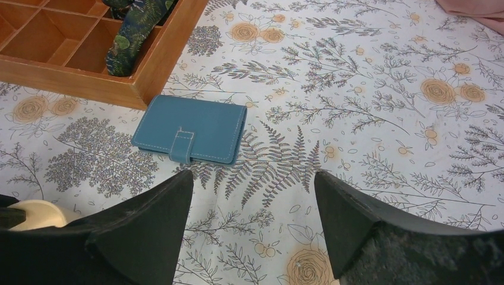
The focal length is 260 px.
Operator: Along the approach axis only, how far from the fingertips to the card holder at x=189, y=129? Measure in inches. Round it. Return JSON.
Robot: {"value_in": 4}
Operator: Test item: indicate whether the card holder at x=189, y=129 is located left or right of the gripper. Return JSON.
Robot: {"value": "left"}
